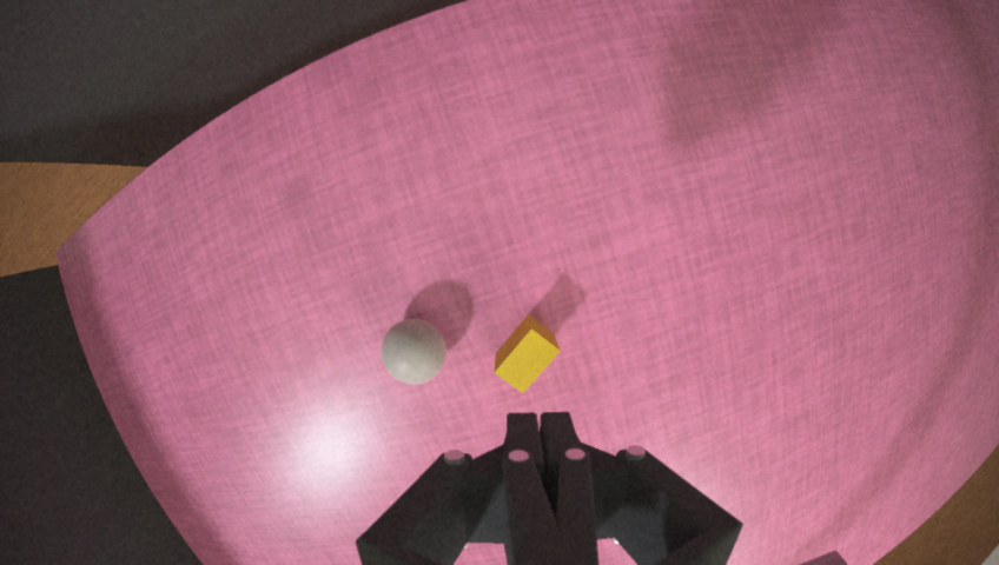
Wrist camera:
The approach depth from the fingertips to the spot at pixel x=502, y=304 is about 14.4cm.
Projected onto the approach axis, the distance from the fingertips to the ball comes to 10.6cm.
Distance from the fingertips to the block: 11.1cm.
The side-to-side move that centers the gripper on the ball is 6.0cm left.
